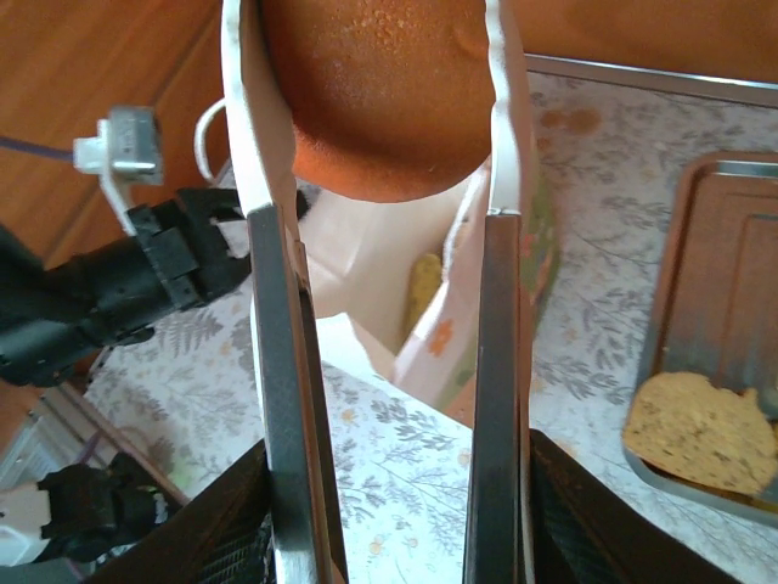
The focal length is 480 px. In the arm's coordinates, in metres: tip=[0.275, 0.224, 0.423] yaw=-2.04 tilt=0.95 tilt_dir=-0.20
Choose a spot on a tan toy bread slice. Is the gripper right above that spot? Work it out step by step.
Tan toy bread slice: pixel (700, 432)
Where the gripper would land: (551, 500)
Gap right in the image ~ 0.131 m
Gap up in the image ~ 0.049 m
Image right, in the arm's axes = (cos(yaw), sin(yaw)) = (cos(-2.04), sin(-2.04)) = (-0.452, -0.892)
Image up, in the arm's axes = (-sin(yaw), cos(yaw)) = (0.892, -0.452)
Move = gap right * image right + gap up * image up = 0.131 * (-0.452, -0.892) + 0.049 * (0.892, -0.452) = (-0.016, -0.139) m
Goal = tip + move = (0.275, 0.224) + (-0.016, -0.139) = (0.259, 0.085) m
Distance to move = sqrt((-0.016)**2 + (-0.139)**2) = 0.140 m
Lined up (within 0.02 m)? 0.140 >= 0.02, so no
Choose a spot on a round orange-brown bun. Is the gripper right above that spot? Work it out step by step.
Round orange-brown bun: pixel (384, 82)
Where the gripper would land: (551, 500)
Gap right in the image ~ 0.003 m
Gap up in the image ~ 0.088 m
Image right, in the arm's axes = (cos(yaw), sin(yaw)) = (cos(-2.04), sin(-2.04)) = (-0.452, -0.892)
Image up, in the arm's axes = (-sin(yaw), cos(yaw)) = (0.892, -0.452)
Move = gap right * image right + gap up * image up = 0.003 * (-0.452, -0.892) + 0.088 * (0.892, -0.452) = (0.077, -0.042) m
Goal = tip + move = (0.275, 0.224) + (0.077, -0.042) = (0.352, 0.182) m
Distance to move = sqrt(0.077**2 + (-0.042)**2) = 0.088 m
Lined up (within 0.02 m)? 0.088 >= 0.02, so no
